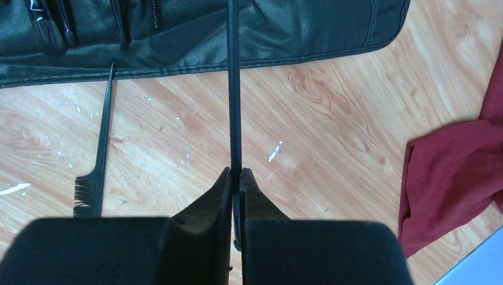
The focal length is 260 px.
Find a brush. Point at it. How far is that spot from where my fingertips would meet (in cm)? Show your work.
Where the fingertips would meet: pixel (238, 174), depth ≈ 14.9 cm
Brush: pixel (49, 41), depth ≈ 19.3 cm
Ahead = object depth - fingertip depth = 19.3 - 14.9 = 4.4 cm
Right of the fingertips ≈ -14.6 cm
Down from the fingertips ≈ -9.6 cm
Distance = √(ahead² + right² + down²) = √(4.4² + (-14.6)² + (-9.6)²) = 18.0 cm
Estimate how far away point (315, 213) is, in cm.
31.1
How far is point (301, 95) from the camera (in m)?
0.254
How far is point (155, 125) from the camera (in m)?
0.235
